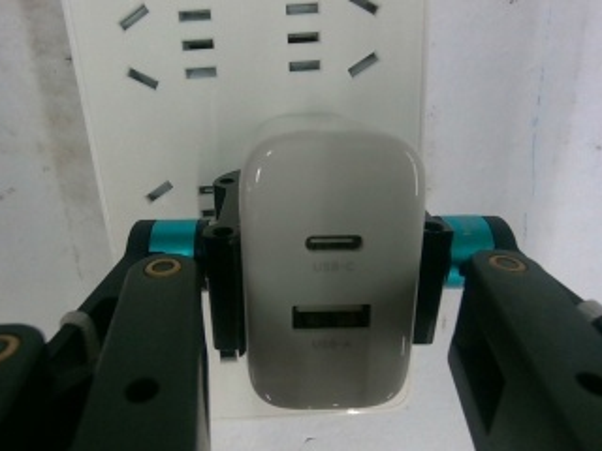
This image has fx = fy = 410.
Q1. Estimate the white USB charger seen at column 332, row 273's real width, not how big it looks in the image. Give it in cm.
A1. 2.9

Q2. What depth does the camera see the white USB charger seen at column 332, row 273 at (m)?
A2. 0.068

